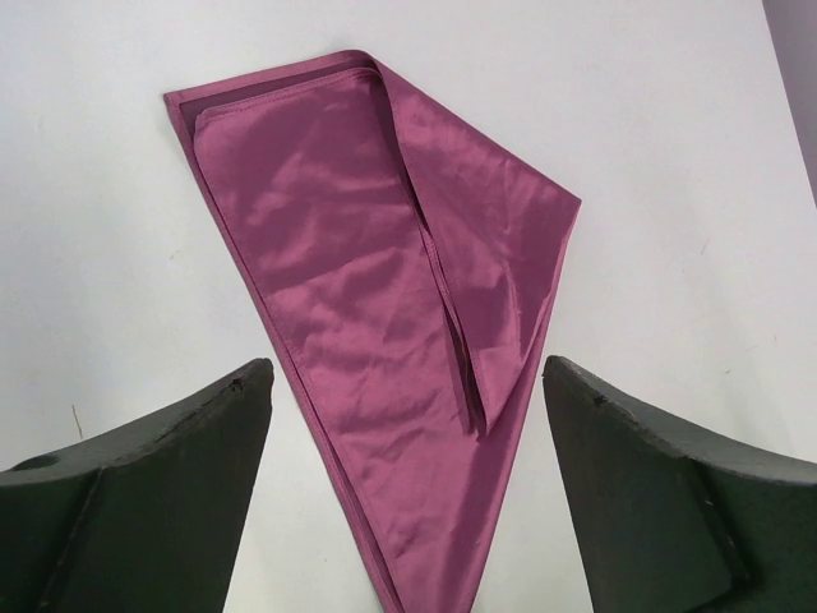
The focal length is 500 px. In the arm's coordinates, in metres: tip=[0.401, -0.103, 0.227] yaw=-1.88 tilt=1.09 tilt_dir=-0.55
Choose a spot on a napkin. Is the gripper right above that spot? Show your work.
Napkin: at (370, 256)
Where the gripper would land: (281, 381)
Gap right in the image ≈ 0.064 m
Gap up in the image ≈ 0.095 m
Image right, in the arm's axes = (cos(yaw), sin(yaw)) = (cos(-1.88), sin(-1.88)) = (-0.304, -0.953)
Image up, in the arm's axes = (-sin(yaw), cos(yaw)) = (0.953, -0.304)
Move = gap right · image right + gap up · image up = 0.064 · (-0.304, -0.953) + 0.095 · (0.953, -0.304) = (0.071, -0.090) m
Goal = tip + move = (0.401, -0.103) + (0.071, -0.090) = (0.472, -0.193) m
Length of the move = √(0.071² + (-0.090)²) = 0.115 m
Lined up (within 0.02 m)? 0.115 ≥ 0.02, so no
